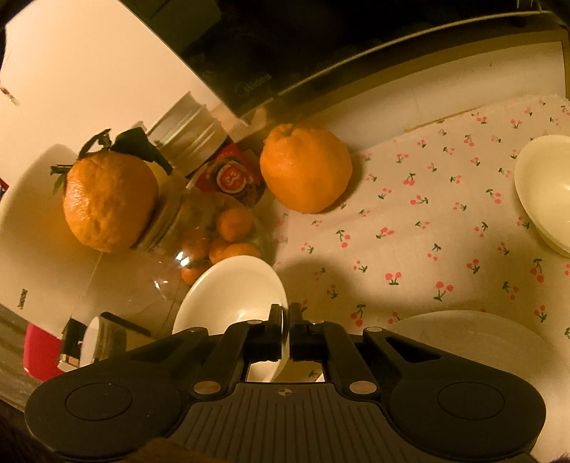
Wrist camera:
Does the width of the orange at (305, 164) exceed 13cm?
no

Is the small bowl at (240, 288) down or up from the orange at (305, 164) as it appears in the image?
down

